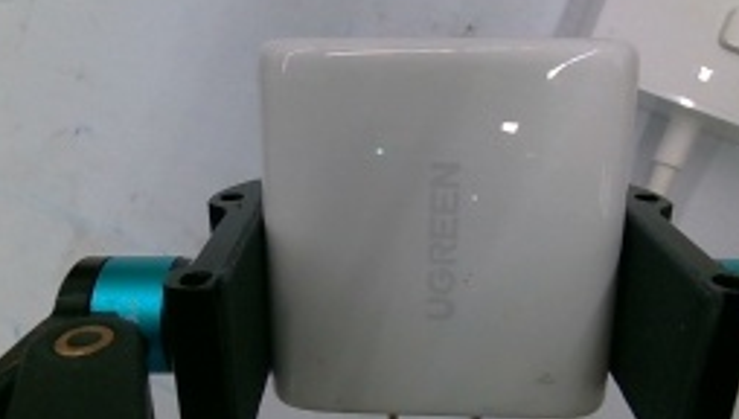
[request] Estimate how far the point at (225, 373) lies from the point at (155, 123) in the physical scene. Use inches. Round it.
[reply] 8
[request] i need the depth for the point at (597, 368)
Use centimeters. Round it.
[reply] 9
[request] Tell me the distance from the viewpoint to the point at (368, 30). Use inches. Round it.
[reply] 9
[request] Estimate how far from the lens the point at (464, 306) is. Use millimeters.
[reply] 92
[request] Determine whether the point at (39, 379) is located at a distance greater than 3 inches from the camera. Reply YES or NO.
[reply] NO
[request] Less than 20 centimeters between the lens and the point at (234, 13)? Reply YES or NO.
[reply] NO
